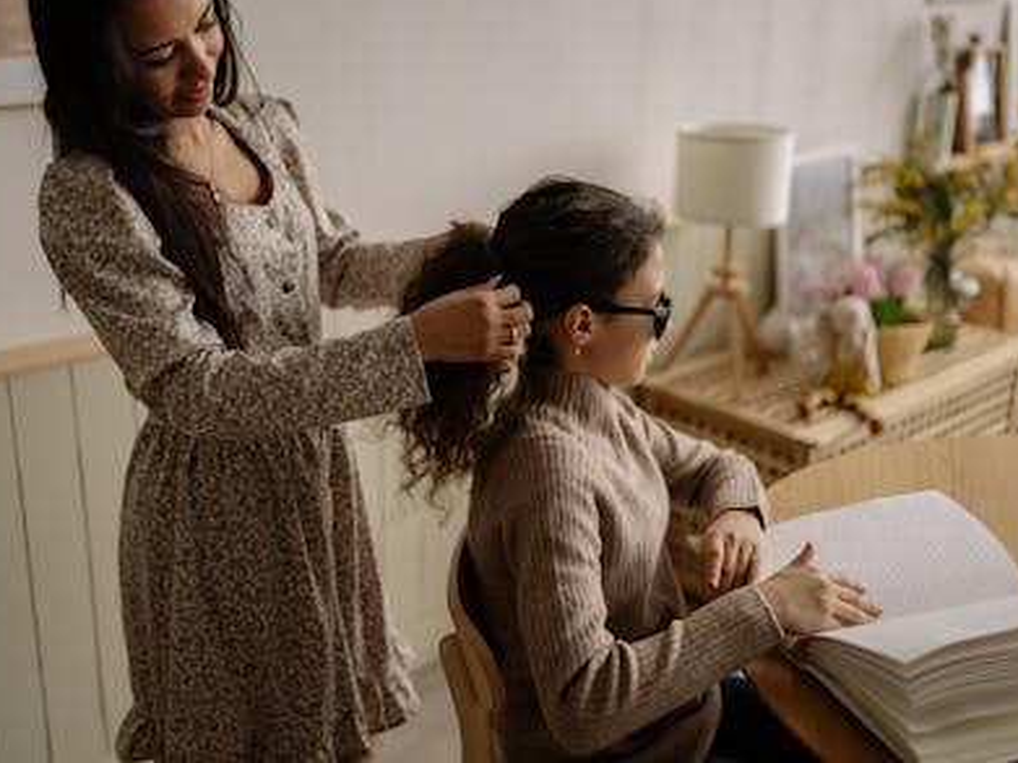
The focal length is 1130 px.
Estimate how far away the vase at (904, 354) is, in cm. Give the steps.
Endpoints: (903, 323), (903, 384)
Actual span ≈ 14.6 cm
Span in the image = 384 - 323 = 61 px
Distance = focal length · actual span / span in the image = 1130 · 14.6 / 61 = 270.5 cm
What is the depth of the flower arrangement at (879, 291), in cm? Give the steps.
Endpoints: (820, 290), (919, 290)
Actual span ≈ 24.0 cm
Span in the image = 919 - 820 = 99 px
Distance = focal length · actual span / span in the image = 1130 · 24.0 / 99 = 273.9 cm
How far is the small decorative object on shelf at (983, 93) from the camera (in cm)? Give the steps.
Endpoints: (973, 33), (971, 152)
Actual span ≈ 37.7 cm
Span in the image = √((973 - 971)² + (152 - 33)²) = 119 px
Distance = focal length · actual span / span in the image = 1130 · 37.7 / 119 = 358.0 cm
